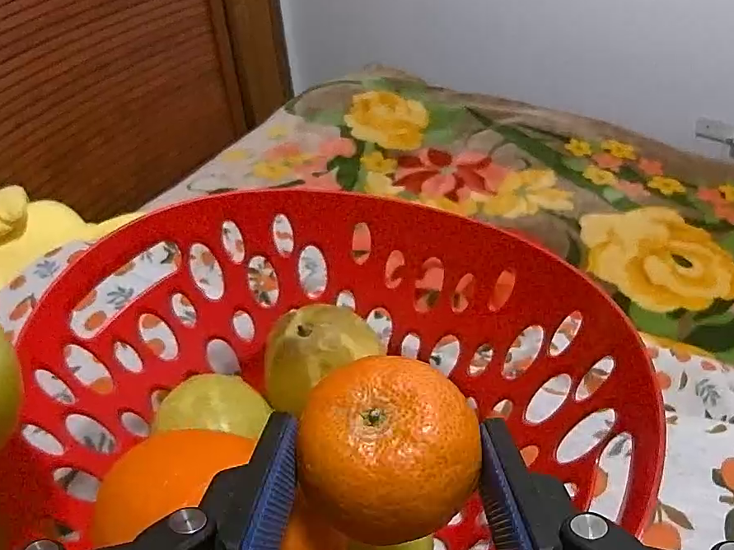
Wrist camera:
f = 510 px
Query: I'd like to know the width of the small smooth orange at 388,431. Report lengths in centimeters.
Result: 4.0
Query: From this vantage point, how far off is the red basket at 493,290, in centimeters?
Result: 23.0
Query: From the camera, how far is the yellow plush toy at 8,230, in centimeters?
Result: 59.1
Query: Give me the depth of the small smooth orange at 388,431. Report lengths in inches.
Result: 4.0
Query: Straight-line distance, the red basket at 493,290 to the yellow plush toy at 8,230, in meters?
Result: 0.710
